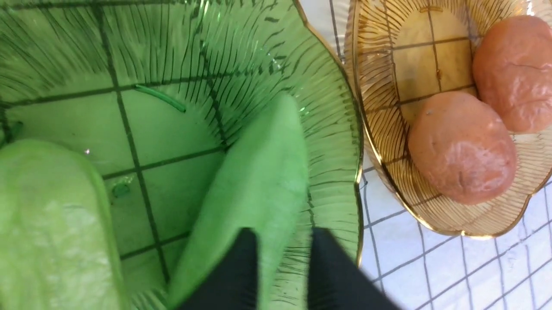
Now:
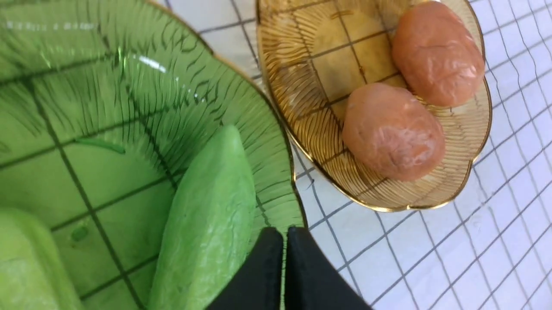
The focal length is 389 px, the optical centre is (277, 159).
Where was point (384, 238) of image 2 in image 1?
[422, 258]
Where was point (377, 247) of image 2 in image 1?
[413, 266]
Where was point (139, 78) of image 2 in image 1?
[215, 33]
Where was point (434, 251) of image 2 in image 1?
[465, 280]
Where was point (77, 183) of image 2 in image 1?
[129, 135]
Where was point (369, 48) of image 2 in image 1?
[450, 51]
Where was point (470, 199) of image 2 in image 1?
[510, 234]
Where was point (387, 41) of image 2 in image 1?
[468, 49]
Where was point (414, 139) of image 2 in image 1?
[491, 163]
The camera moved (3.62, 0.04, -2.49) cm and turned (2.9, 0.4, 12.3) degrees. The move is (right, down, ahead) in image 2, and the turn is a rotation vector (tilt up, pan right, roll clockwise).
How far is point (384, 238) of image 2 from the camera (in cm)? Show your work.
In image 1: (422, 258)
Lens distortion: small
Corrected for the turn = (422, 258) rotated by (-2.9, -0.4, -12.3) degrees = (441, 245)
Parallax in x = 441 - 384 = 57 px
Pixels from centre = 441 - 277 = 164 px
Depth = (focal length * move right - pixels from centre * move ahead) / parallax = (389 * 3.62 - 164 * (-2.49)) / 57 = (1408.18 - (-408.36)) / 57 = 1816.54 / 57 = 31.9 cm
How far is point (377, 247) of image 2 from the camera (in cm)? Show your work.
In image 1: (413, 266)
Lens distortion: small
Corrected for the turn = (413, 266) rotated by (-2.9, -0.4, -12.3) degrees = (434, 255)
Parallax in x = 434 - 377 = 57 px
Pixels from centre = 434 - 277 = 157 px
Depth = (focal length * move right - pixels from centre * move ahead) / parallax = (389 * 3.62 - 157 * (-2.49)) / 57 = (1408.18 - (-390.93)) / 57 = 1799.11 / 57 = 31.6 cm
